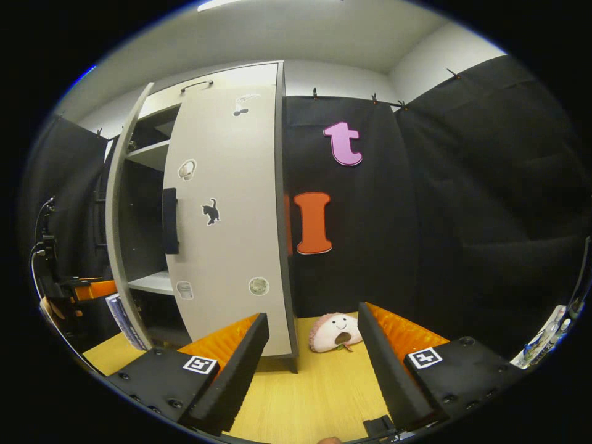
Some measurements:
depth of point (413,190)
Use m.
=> 0.915
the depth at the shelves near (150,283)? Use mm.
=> 436
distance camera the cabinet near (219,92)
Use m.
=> 0.412
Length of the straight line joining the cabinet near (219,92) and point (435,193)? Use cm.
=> 102.4
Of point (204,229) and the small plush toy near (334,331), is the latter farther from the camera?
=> yes
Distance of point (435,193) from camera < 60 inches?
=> yes
